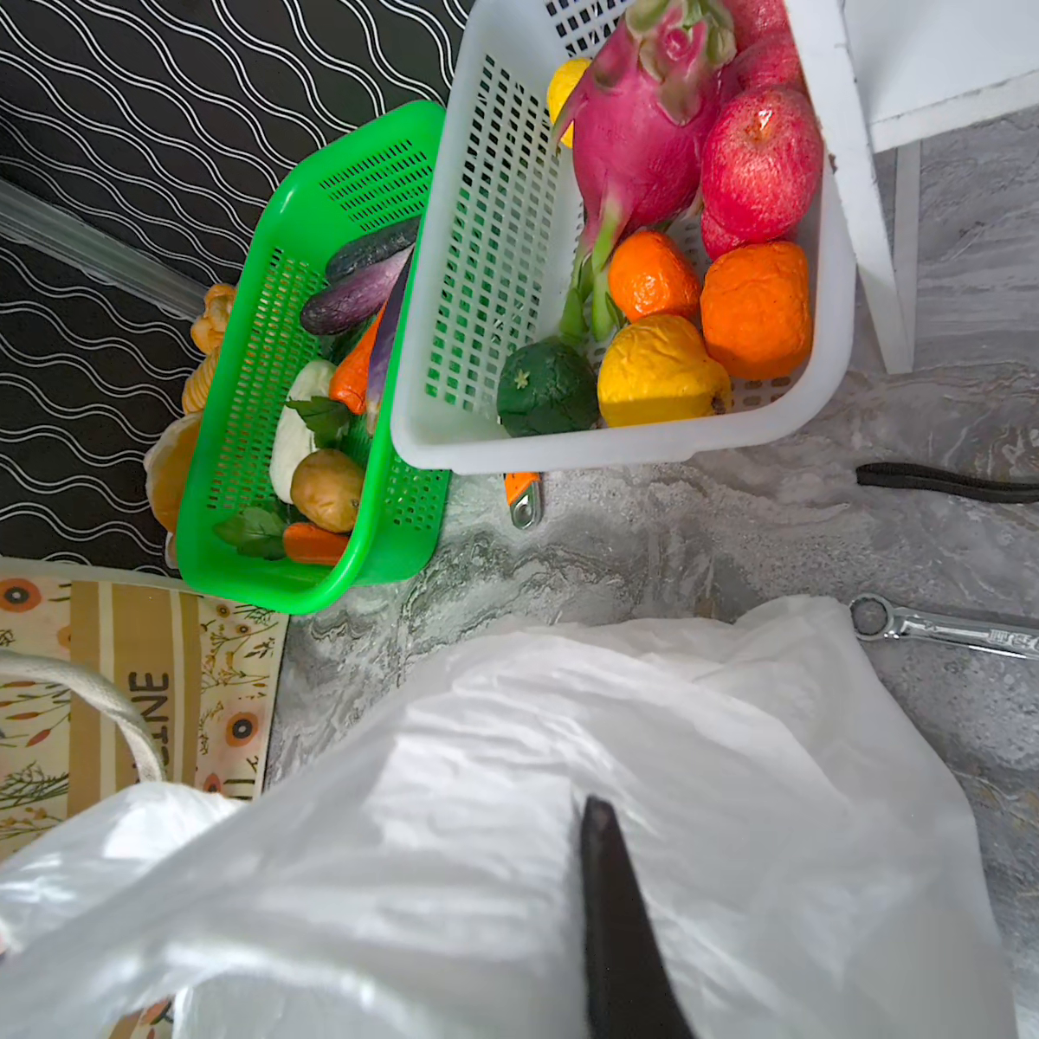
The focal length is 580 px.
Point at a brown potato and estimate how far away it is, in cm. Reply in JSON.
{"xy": [325, 492], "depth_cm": 47.8}
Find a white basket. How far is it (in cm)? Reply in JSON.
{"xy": [504, 210], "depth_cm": 42.3}
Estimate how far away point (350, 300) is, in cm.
54.8
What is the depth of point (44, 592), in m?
0.413
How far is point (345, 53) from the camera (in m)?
0.474
